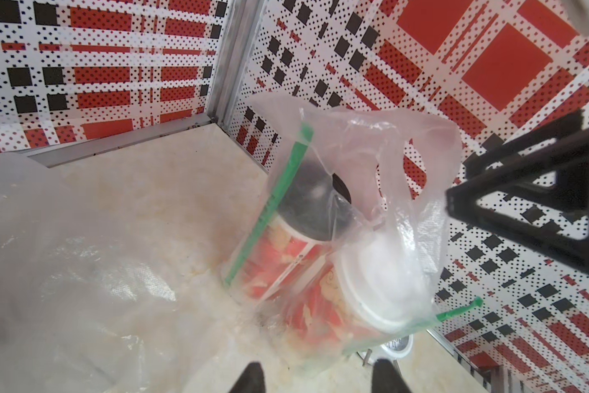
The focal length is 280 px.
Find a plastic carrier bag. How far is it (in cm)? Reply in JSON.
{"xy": [334, 268], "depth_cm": 24.2}
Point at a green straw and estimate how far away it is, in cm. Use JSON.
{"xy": [476, 304], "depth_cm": 50.2}
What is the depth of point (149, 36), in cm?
39.6
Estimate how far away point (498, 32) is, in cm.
34.4
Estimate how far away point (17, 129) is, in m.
0.35
